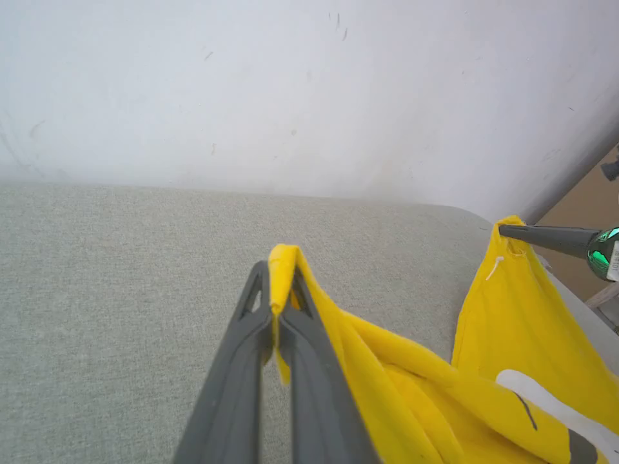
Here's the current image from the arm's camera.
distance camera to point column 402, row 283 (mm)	352
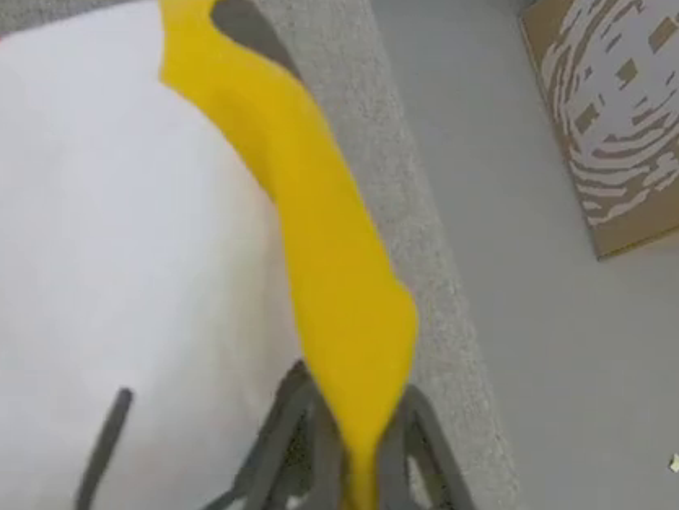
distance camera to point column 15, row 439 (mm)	136
